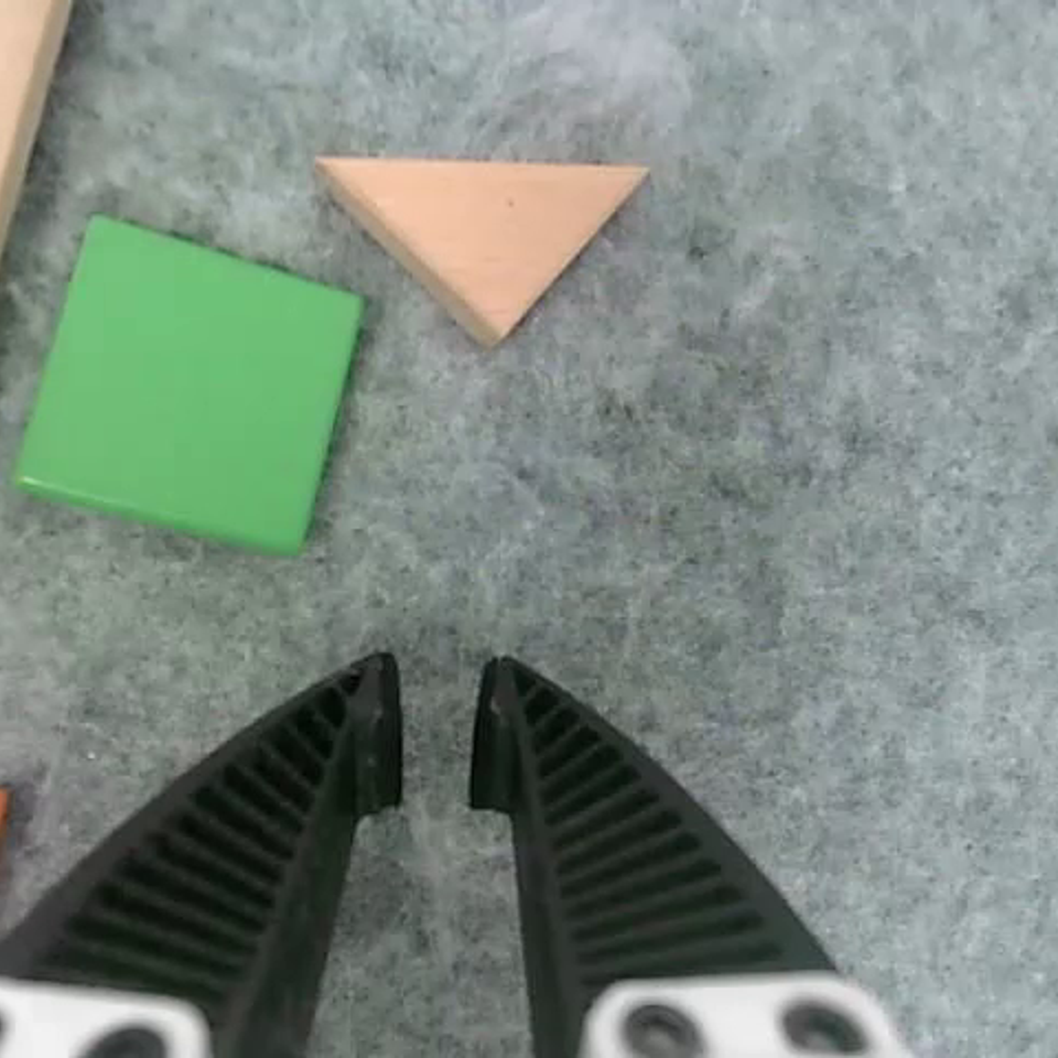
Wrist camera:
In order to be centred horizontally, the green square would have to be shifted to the right.
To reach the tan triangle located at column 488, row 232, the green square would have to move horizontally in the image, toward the right.
